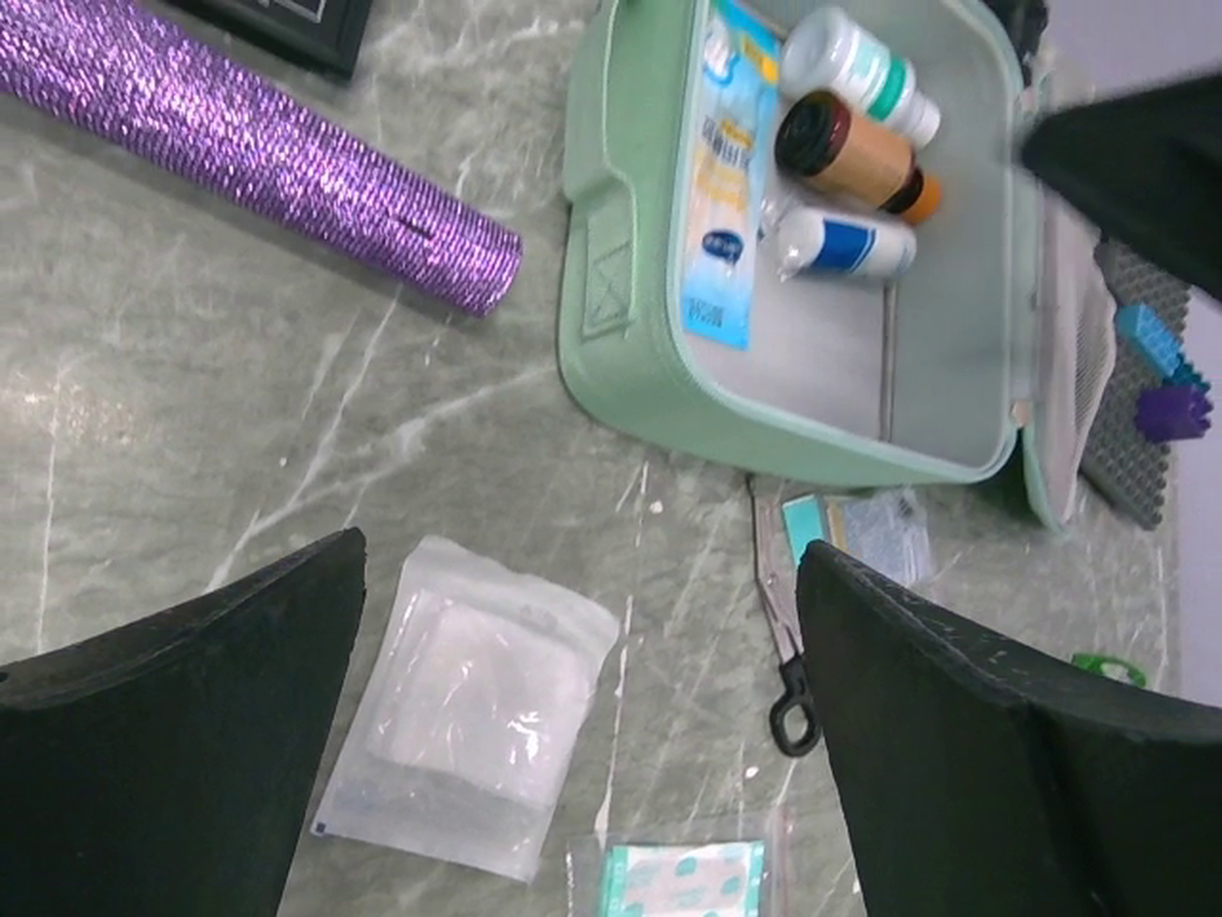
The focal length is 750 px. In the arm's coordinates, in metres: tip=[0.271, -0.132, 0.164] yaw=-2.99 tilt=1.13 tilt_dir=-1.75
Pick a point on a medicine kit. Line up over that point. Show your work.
Medicine kit: pixel (850, 383)
Going straight down, the gripper lands at: (356, 559)
Gap right in the picture ~ 0.265 m
Gap up in the picture ~ 0.106 m
Picture right, in the arm's axes = (cos(yaw), sin(yaw)) = (cos(-2.99), sin(-2.99)) = (-0.989, -0.151)
Picture up, in the arm's axes = (-sin(yaw), cos(yaw)) = (0.151, -0.989)
Move = gap right * picture right + gap up * picture up = 0.265 * (-0.989, -0.151) + 0.106 * (0.151, -0.989) = (-0.246, -0.145) m
Target = tip + move = (0.271, -0.132) + (-0.246, -0.145) = (0.025, -0.277) m
Length of the move = sqrt((-0.246)**2 + (-0.145)**2) = 0.286 m
Lined up to begin with (within 0.02 m)? 0.286 >= 0.02, so no
